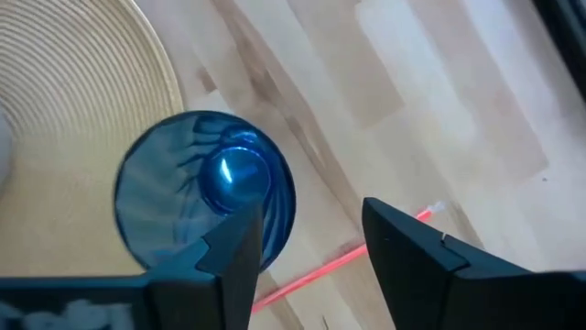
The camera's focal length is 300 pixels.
1. depth of the spot at pixel [412, 156]
Use millimeters. Digits only.
261
2. How far away from the viewer does the spot at pixel [456, 26] sit (millimeters)? Digits only.
257
3. Compare the depth of the spot at pixel [396, 274] and the spot at pixel [560, 93]; which is closer to the camera?
spot at pixel [396, 274]
4. What's the camera's distance to the spot at pixel [399, 191] (millimeters)? Digits only.
262
5. Tell me: the spot at pixel [434, 95] or the spot at pixel [249, 269], which is nearer the camera?
spot at pixel [249, 269]
6. how far away is the spot at pixel [396, 274] from the spot at pixel [412, 156]
Use millimeters. Digits only.
196
7. Judging from the image, how far is the spot at pixel [456, 26] from the spot at pixel [560, 93] (millimeters)? Digits only.
111
8. I'm wondering how far the spot at pixel [249, 269] is from the spot at pixel [434, 95]. Use millimeters. Digits only.
241
